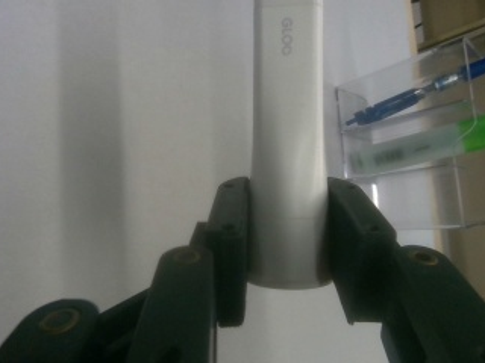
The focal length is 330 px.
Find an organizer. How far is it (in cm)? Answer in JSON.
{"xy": [435, 191], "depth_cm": 22.5}
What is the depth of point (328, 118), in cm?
27.3
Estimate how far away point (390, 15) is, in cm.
40.1
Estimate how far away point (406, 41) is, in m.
0.430
